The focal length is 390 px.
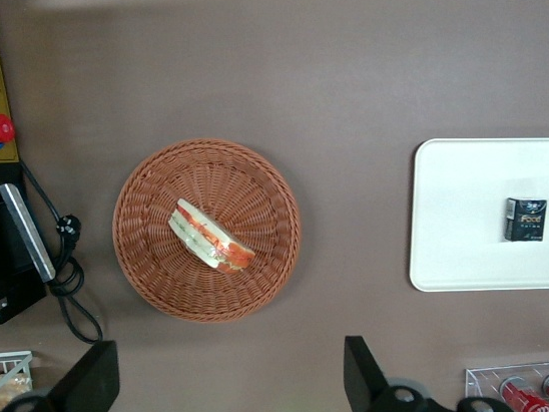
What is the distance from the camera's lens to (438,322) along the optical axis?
692 mm

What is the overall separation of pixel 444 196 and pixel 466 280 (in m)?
0.16

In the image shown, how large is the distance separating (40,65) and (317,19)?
1.458ft

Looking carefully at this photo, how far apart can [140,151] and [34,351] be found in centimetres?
41.1

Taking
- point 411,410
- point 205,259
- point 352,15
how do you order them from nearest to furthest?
point 411,410 → point 205,259 → point 352,15

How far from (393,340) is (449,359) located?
114 mm

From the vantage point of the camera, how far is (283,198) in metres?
0.61

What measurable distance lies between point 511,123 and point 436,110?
13.1cm

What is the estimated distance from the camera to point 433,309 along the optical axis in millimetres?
688

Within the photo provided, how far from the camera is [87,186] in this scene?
2.144ft

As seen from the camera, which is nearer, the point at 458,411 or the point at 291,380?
the point at 458,411

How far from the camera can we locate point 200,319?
0.63m

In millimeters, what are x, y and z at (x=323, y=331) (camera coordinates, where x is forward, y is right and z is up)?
(693, 88, -226)

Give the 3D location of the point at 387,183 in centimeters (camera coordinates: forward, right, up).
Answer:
(65.5, 19.1, 3.7)

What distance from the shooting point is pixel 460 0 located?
614mm

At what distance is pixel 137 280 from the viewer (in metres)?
0.62

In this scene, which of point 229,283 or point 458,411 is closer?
point 458,411

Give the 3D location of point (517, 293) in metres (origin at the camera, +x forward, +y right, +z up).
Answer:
(0.685, 0.439, -0.157)

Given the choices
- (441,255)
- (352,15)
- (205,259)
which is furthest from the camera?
(441,255)

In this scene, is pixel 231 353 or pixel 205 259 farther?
pixel 231 353

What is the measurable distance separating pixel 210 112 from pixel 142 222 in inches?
8.28

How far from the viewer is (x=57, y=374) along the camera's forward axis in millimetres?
702

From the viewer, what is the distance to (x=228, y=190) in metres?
0.65
